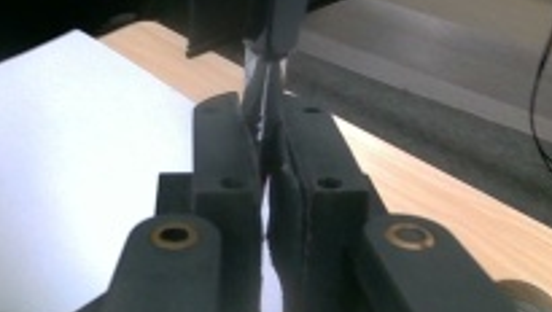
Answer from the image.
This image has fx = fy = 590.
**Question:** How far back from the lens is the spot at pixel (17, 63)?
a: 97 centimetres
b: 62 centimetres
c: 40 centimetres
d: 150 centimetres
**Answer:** b

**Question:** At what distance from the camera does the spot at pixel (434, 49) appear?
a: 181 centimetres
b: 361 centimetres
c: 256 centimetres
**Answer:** a

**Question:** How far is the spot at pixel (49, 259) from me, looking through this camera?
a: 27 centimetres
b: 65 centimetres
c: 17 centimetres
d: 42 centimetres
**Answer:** d

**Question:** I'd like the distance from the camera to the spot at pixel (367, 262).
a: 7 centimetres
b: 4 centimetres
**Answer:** a

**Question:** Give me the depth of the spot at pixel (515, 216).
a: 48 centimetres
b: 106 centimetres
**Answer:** a

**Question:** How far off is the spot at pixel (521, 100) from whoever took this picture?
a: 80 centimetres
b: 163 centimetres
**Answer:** b

